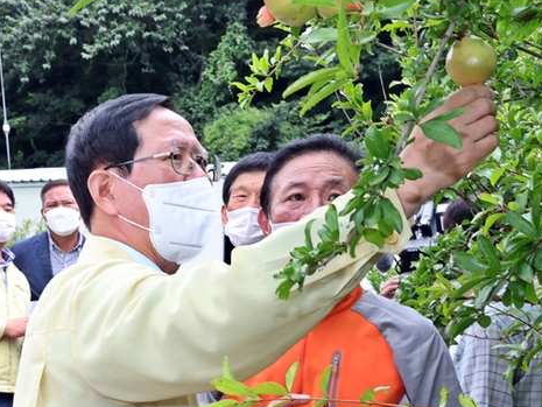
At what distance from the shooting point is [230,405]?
1.42 metres

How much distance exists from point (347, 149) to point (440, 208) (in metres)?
12.7

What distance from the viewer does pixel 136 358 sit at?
5.48 ft

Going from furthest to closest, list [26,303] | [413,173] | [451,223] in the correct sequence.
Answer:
[26,303]
[451,223]
[413,173]

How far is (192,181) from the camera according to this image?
7.09ft

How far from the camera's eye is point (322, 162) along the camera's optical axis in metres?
2.65

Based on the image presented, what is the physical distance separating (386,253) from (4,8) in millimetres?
24907

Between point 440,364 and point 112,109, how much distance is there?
3.18 ft

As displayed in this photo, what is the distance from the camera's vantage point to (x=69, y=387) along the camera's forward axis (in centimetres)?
186

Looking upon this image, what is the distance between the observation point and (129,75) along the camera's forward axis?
991 inches

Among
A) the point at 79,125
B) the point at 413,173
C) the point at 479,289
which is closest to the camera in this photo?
the point at 413,173

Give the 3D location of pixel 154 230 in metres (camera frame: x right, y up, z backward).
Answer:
(-0.23, -0.05, -2.12)

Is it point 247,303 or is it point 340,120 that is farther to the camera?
point 340,120

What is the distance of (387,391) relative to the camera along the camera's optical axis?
7.70ft

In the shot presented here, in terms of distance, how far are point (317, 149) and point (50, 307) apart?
3.18ft

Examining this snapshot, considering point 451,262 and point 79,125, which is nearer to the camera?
point 79,125

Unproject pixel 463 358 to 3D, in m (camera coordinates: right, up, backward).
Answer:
(0.62, -0.50, -3.38)

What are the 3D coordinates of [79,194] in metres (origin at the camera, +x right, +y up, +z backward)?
(-0.40, 0.02, -2.22)

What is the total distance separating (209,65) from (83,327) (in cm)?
2222

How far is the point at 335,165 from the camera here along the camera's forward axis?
8.73 feet

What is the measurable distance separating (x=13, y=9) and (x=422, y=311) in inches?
922

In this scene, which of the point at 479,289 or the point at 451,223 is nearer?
the point at 479,289

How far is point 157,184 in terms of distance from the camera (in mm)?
2109
